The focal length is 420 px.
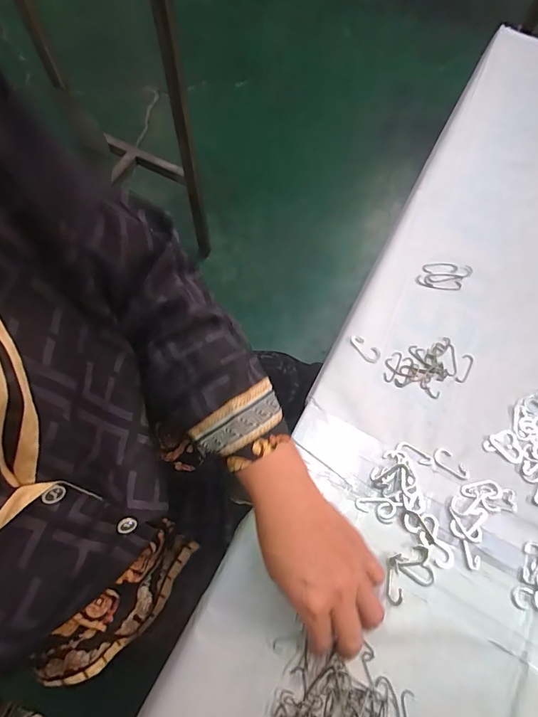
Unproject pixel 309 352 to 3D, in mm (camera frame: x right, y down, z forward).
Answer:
(132, -20, 1345)

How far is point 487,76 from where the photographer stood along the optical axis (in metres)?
0.629

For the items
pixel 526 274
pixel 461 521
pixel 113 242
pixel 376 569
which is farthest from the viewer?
pixel 526 274

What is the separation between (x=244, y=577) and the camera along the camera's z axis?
1.218 feet

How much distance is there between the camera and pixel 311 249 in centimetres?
150.4

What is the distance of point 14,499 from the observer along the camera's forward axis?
0.712 ft

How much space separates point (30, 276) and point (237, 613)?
311 mm

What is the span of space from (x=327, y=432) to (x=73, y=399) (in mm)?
244

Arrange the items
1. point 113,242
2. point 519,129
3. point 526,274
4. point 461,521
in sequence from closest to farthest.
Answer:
point 113,242
point 461,521
point 526,274
point 519,129

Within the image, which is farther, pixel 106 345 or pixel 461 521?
pixel 461 521

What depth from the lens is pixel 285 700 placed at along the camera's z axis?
334 millimetres

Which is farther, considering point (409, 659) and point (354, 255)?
point (354, 255)

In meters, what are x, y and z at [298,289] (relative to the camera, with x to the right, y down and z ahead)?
(0.100, -0.235, 1.409)

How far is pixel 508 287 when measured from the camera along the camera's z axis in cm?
49.3

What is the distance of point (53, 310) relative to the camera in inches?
9.98

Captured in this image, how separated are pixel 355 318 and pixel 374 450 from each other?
0.143 metres

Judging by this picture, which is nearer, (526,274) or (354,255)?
(526,274)

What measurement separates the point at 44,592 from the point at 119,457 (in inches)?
3.63

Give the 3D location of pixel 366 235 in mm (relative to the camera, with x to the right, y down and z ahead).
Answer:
(341, -434, 1461)

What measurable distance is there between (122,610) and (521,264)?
1.882 ft

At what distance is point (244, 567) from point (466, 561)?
0.202m

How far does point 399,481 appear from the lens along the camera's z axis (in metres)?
0.398

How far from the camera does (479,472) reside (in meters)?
0.408
